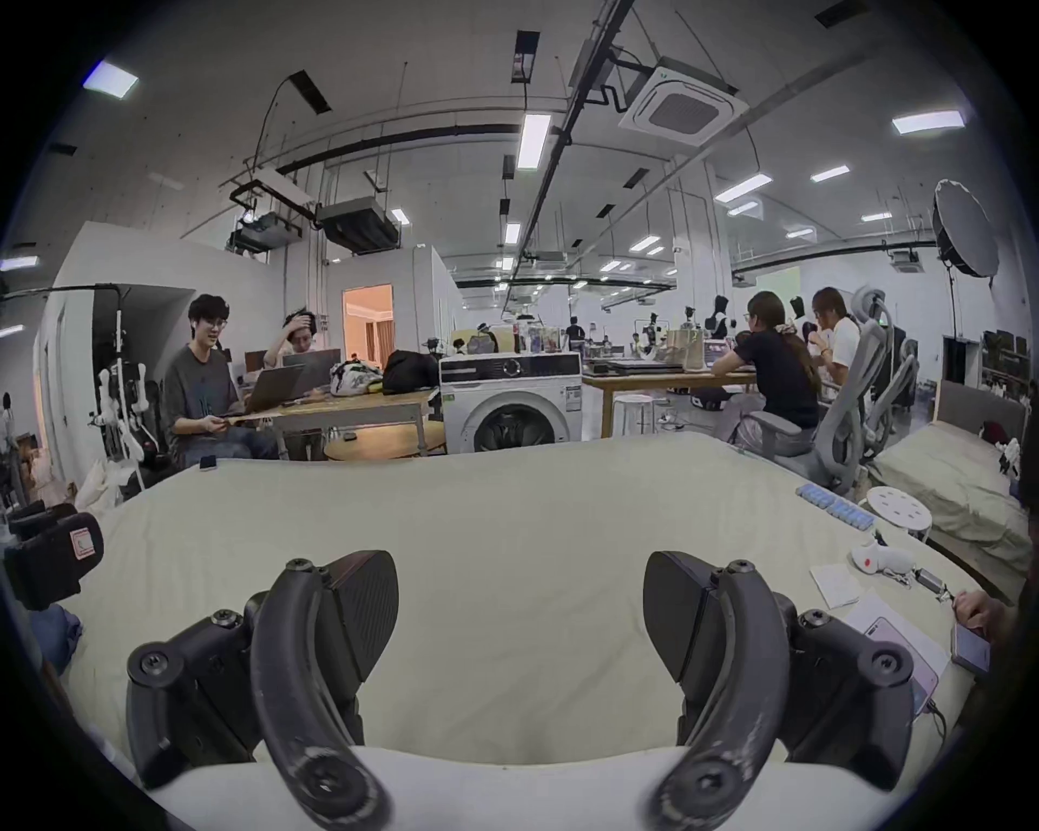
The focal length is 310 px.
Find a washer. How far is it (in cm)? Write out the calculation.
Position in the image: (503, 399)
Edges: (442, 405), (581, 396)
Size in pixels = sqrt((581 - 442)^2 + (405 - 396)^2) = 139 px
Physical size: about 57.4 cm
Depth = focal length * physical size / size in pixels = 310 * 57.4 / 139 = 128.0 cm
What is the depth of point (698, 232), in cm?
494.2
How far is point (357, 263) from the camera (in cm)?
520.1
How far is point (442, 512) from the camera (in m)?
0.586
